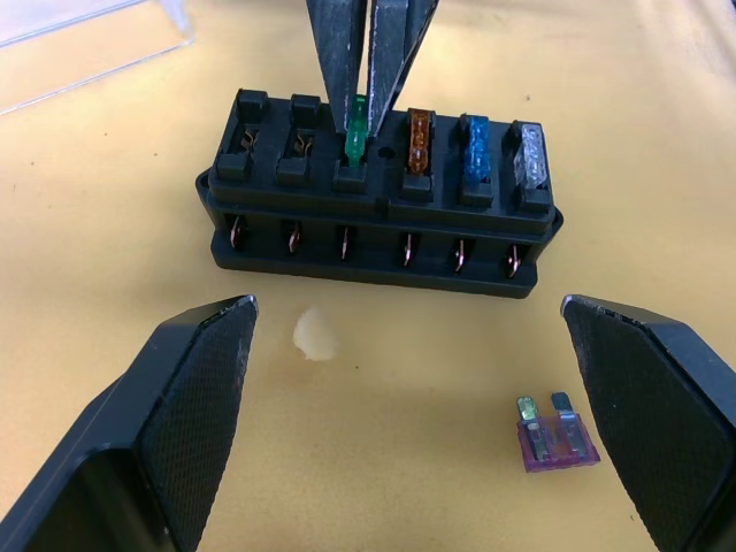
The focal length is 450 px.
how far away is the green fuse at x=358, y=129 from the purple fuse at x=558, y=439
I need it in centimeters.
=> 9.1 cm
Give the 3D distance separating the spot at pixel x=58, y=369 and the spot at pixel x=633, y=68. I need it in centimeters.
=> 23.8 cm
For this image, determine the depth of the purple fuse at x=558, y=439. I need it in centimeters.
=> 11.0 cm
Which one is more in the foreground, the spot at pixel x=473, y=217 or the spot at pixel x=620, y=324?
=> the spot at pixel x=620, y=324
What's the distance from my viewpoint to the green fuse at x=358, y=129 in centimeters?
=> 11.3 cm
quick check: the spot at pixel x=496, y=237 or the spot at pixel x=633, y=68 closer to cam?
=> the spot at pixel x=496, y=237
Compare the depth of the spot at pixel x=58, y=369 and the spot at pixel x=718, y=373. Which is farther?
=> the spot at pixel x=58, y=369
